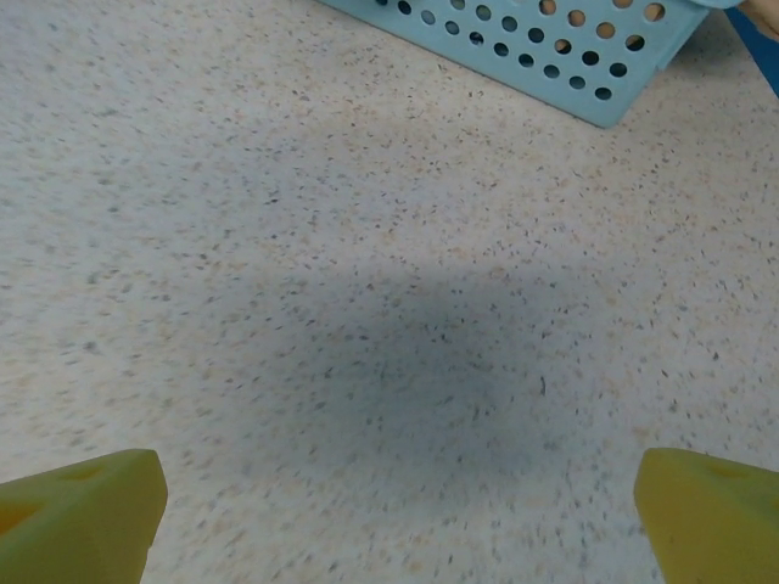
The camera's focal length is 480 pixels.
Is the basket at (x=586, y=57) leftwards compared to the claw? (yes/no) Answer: no
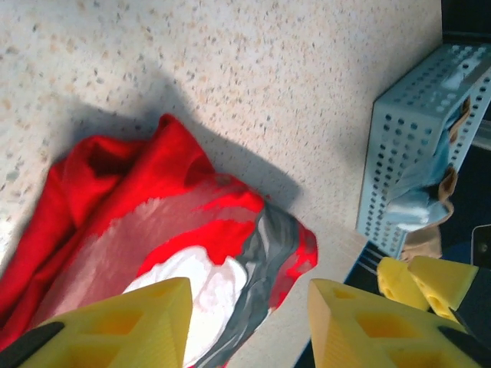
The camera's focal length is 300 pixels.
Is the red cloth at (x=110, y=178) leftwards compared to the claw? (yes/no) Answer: yes
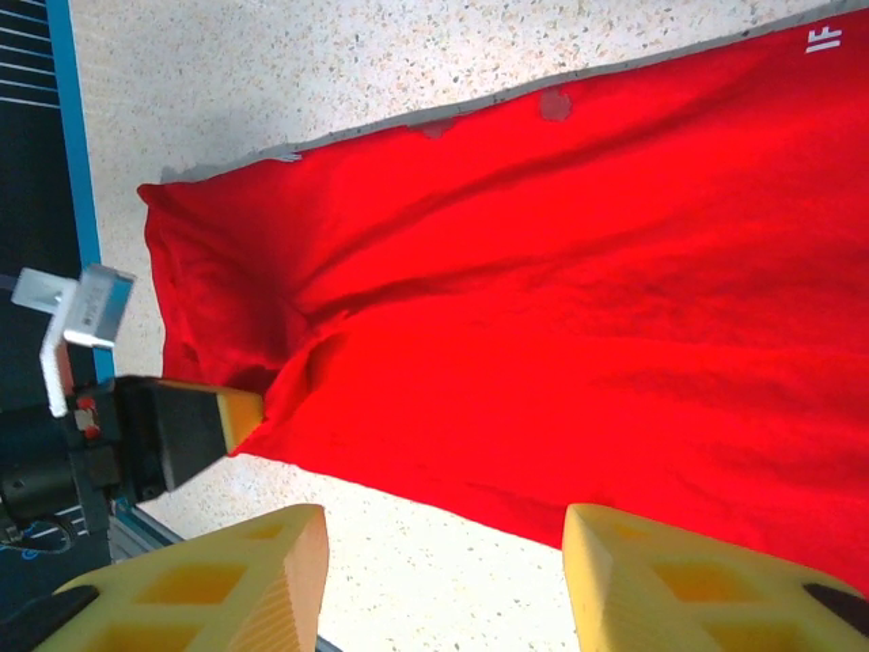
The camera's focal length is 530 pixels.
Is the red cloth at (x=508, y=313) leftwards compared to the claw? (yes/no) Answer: no
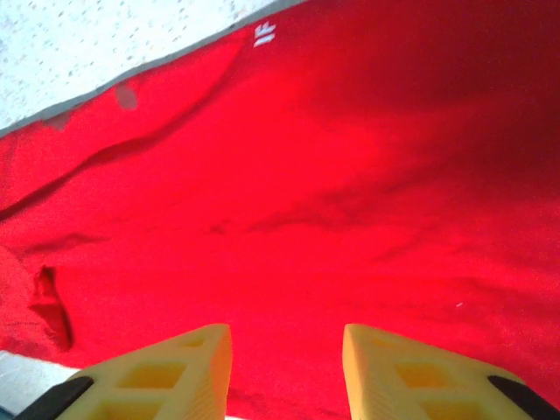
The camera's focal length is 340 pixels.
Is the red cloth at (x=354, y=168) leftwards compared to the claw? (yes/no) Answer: no
